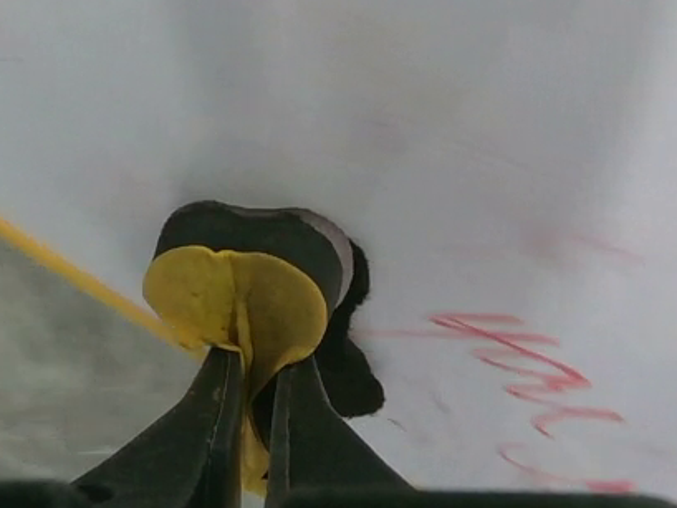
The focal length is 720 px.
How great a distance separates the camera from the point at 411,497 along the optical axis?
0.032 m

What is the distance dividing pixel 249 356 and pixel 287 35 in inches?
3.59

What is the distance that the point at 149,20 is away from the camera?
16.8 cm

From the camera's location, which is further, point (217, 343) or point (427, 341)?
point (427, 341)

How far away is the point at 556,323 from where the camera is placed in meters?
0.254

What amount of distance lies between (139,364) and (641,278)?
17.2 cm

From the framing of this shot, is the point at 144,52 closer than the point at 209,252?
No

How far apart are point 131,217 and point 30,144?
0.031 metres

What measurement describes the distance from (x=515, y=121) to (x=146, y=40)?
0.107 meters

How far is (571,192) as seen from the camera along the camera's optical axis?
23.1cm

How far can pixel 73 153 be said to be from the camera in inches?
6.86

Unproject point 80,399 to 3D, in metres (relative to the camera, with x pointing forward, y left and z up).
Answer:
(0.202, 0.075, -0.042)

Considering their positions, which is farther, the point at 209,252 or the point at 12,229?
the point at 12,229

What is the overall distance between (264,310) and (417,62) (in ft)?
0.332

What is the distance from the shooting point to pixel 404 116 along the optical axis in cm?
20.1

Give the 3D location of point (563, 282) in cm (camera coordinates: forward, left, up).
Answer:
(24.6, -7.5, -1.0)

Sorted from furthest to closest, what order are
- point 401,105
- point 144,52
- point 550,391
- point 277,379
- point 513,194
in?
point 550,391
point 513,194
point 401,105
point 144,52
point 277,379

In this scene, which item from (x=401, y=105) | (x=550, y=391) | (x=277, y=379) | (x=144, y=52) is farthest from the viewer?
(x=550, y=391)

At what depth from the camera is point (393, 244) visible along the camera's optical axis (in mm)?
219

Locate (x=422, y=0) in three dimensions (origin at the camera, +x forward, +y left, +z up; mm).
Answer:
(188, -22, 65)

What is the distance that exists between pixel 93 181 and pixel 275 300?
82mm

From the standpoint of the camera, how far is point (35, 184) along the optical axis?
6.84 inches

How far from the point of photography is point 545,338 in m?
0.256
